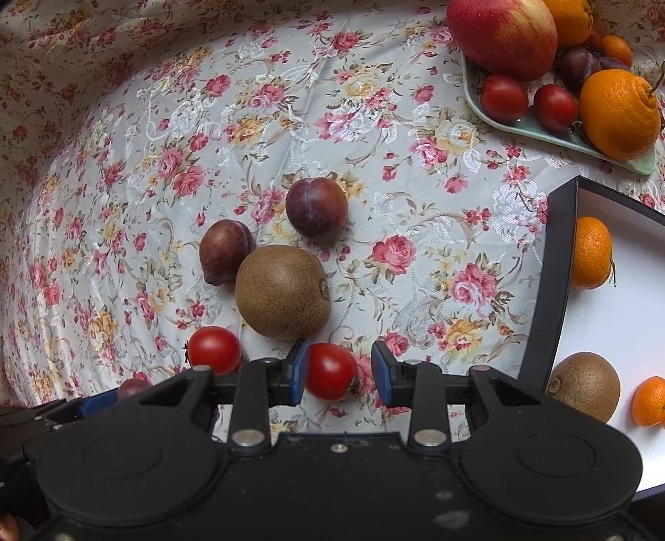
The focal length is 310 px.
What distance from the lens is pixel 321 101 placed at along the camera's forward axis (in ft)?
0.641

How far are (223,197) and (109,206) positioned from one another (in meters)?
0.134

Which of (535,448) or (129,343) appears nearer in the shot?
(535,448)

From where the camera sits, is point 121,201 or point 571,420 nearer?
point 571,420

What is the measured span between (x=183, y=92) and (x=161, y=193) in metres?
0.099

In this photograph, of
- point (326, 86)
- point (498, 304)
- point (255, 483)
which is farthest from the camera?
point (326, 86)

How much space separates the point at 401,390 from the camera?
3.64 inches

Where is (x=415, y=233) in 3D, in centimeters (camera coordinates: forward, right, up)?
(18.3, 4.4, 2.4)

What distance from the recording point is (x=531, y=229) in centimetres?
17.1

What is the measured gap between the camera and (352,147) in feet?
0.628

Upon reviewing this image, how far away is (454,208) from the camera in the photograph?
0.180m

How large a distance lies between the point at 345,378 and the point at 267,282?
61 mm

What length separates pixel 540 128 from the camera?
6.63 inches

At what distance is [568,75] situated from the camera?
15.4 centimetres

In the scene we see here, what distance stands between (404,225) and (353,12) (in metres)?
0.197

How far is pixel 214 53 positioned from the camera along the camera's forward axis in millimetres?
215

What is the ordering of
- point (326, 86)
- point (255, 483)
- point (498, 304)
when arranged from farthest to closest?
point (326, 86) → point (498, 304) → point (255, 483)

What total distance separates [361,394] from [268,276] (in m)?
0.094

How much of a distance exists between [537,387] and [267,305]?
5.99 inches

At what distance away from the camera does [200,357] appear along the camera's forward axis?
0.571 feet

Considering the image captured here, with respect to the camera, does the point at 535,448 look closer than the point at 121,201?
Yes

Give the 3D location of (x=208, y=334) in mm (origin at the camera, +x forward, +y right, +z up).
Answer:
(179, -83, -38)

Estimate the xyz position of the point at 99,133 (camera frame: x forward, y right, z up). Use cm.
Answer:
(23.8, -26.8, 15.4)
